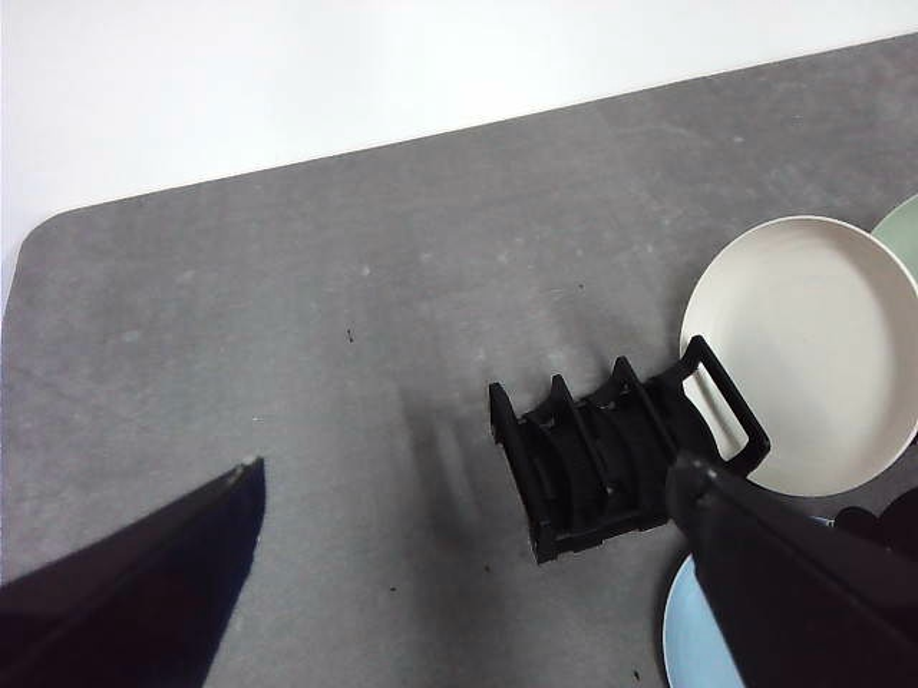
Is the blue plate at (689,637) to the gripper's left or to its right?

Right.

Robot self-check: advance 0.4 meters in gripper direction; still short of the blue plate at (689,637)? Write 1 for yes and 0 for no.

0

